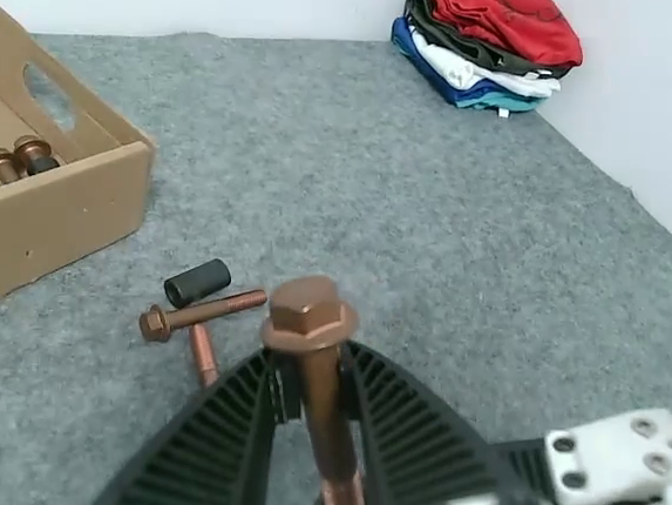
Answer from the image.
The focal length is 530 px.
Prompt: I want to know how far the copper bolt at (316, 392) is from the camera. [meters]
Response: 0.115 m.

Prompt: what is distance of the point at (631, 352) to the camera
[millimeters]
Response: 427 mm.

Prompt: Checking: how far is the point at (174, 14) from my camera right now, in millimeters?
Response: 488 mm.

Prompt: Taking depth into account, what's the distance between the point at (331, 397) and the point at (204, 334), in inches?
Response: 7.4 in.

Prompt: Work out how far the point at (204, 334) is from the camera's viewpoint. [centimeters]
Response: 29.1 cm.

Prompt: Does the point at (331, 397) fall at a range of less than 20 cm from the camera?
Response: Yes.

